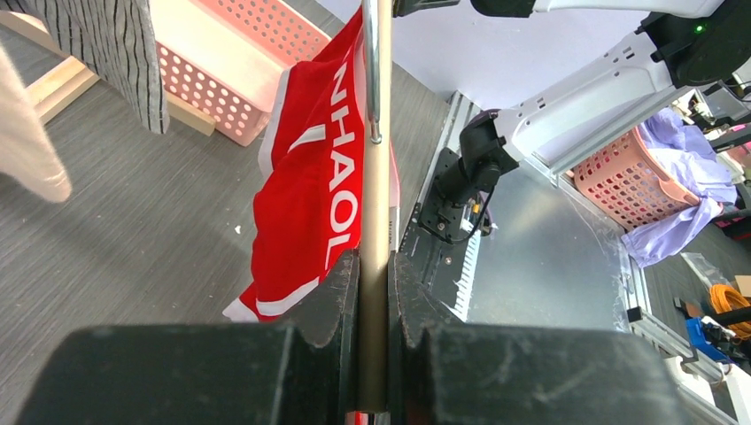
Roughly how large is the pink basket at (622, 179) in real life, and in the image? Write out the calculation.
Actual size ≈ 20.7 cm
Edge pixels: (599, 150), (661, 219)
Apparent size = √((661 − 599)² + (219 − 150)²) = 93 px
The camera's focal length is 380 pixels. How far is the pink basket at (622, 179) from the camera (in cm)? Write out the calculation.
Distance = focal length × actual size ÷ apparent size = 380 × 20.7 ÷ 93 = 84.6 cm
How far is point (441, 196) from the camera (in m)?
0.627
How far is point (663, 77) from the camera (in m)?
0.414
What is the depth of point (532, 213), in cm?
76.6
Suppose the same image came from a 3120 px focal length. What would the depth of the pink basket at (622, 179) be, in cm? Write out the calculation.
Distance = focal length × actual size ÷ apparent size = 3120 × 20.7 ÷ 93 = 694.5 cm
